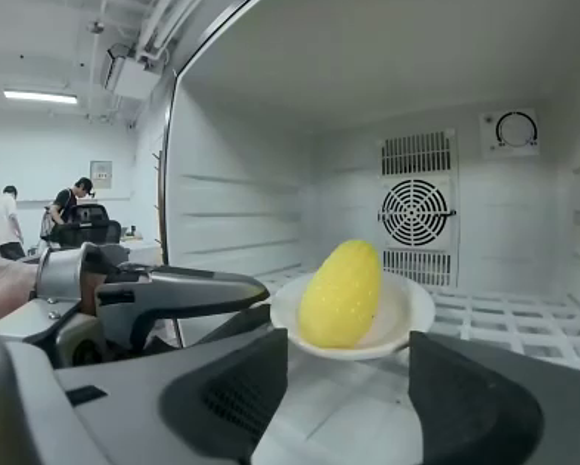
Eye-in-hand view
measured depth of the round fan grille at [416, 210]	234 mm
farther from camera (the dial at [515, 129] vs the spot at [284, 120])	the spot at [284, 120]
nearer of the spot at [149, 186] and the spot at [450, 112]	the spot at [450, 112]
the spot at [499, 173] camera depth	165 mm
the spot at [521, 98] distance to camera	129 mm
the spot at [360, 53] z-depth	152 mm
